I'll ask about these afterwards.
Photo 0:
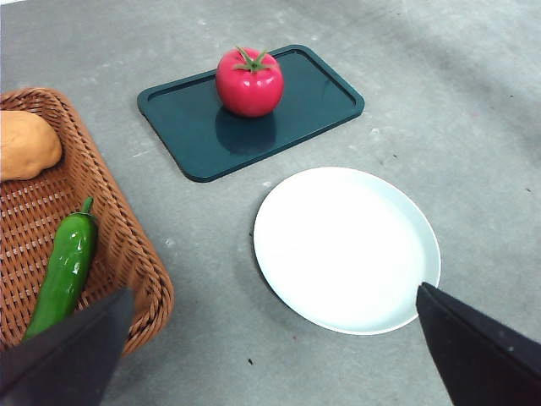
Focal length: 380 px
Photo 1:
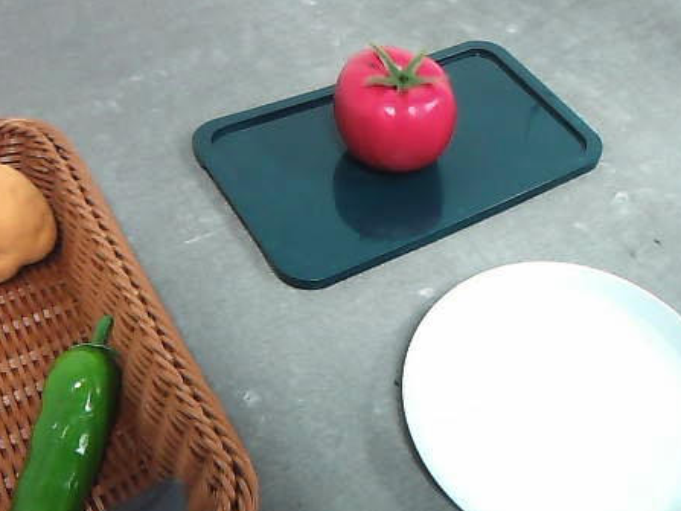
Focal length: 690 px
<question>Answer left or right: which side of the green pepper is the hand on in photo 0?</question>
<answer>right</answer>
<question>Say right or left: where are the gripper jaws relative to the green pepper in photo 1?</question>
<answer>right</answer>
